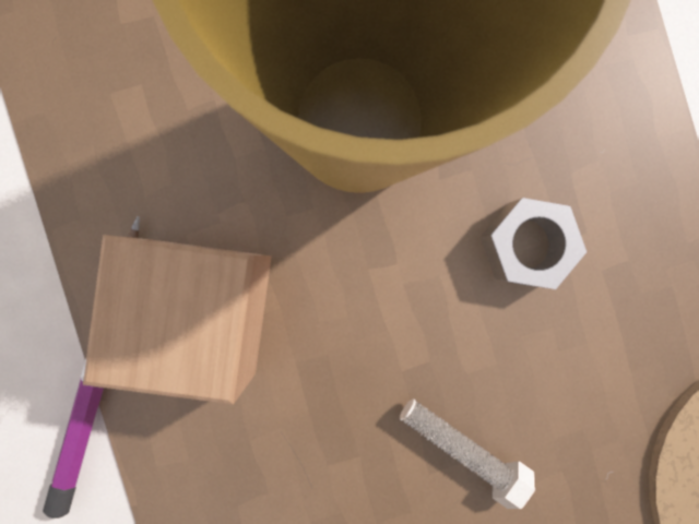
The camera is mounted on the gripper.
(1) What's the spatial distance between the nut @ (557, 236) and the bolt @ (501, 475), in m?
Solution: It comes to 0.077 m.
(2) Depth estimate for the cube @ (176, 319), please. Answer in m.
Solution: Looks like 0.135 m.
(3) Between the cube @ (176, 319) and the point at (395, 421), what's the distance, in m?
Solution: About 0.081 m apart.
